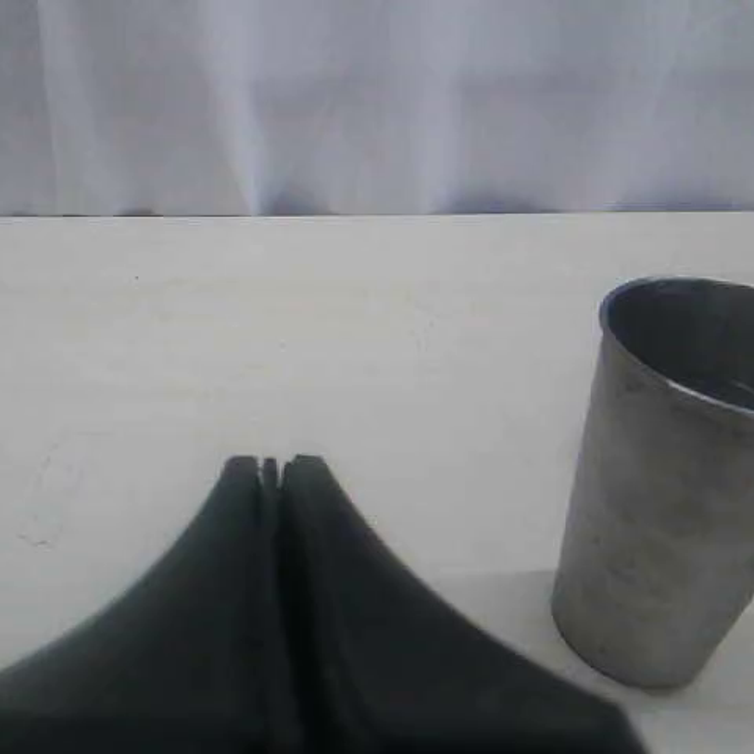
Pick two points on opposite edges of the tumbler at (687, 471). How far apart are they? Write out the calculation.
True size ≈ 15.7 cm
Edge pixels: (651, 687), (720, 281)
Size in the image = √((720 - 651)² + (687 - 281)²) = 412 px
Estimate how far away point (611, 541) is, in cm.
27.1
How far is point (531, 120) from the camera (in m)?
0.668
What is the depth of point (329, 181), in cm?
68.3
